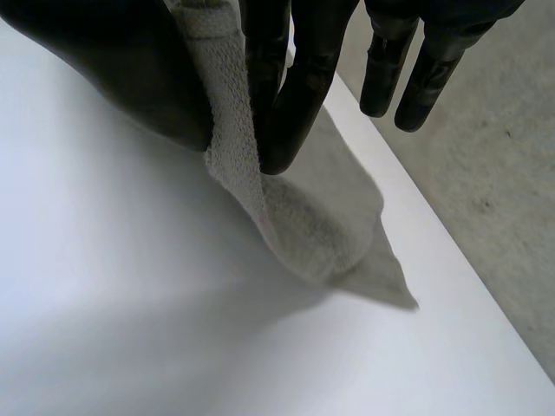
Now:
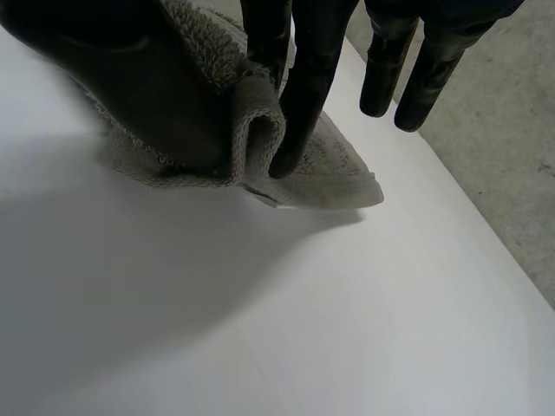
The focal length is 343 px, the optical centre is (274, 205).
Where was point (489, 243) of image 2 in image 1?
[536, 390]
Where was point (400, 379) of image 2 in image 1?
out of view
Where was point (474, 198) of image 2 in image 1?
[523, 332]
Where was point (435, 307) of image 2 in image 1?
out of view
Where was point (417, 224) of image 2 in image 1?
[426, 358]
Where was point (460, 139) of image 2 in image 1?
[507, 267]
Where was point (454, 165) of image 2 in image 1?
[500, 293]
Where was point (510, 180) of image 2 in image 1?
out of view
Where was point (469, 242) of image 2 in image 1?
[501, 385]
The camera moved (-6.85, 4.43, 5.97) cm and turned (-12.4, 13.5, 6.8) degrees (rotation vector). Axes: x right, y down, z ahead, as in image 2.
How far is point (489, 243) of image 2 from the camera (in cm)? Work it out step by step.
Same point in image 1: (536, 390)
Lens distortion: small
With the camera's turn undone = (536, 390) rotated by (12.4, -13.5, -6.8) degrees = (424, 265)
Shift in x = 424 - 489 = -65 px
Pixels from centre = 424 - 274 = 150 px
Depth = (focal length * move right - pixels from centre * move ahead) / shift = (343 * (-6.85) - 150 * 5.97) / (-65) = (-2349.55 - 895.5) / (-65) = -3245.05 / (-65) = 49.9 cm
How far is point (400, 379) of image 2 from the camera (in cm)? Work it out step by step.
Same point in image 1: out of view, so can't triangulate
Depth ~ 23.2 cm
